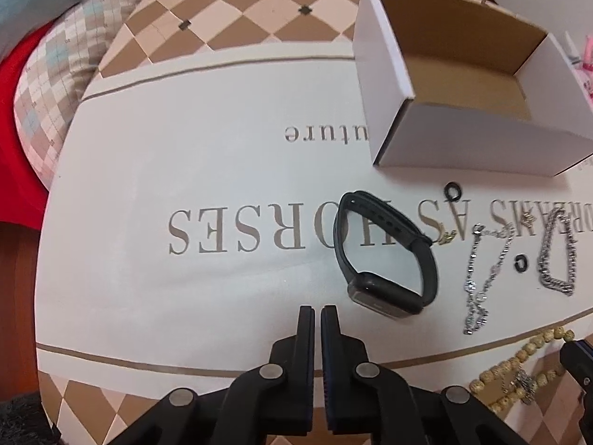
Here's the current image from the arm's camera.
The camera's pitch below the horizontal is 76 deg.
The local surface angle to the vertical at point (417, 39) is 4 deg.
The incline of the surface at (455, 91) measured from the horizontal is 1 deg.
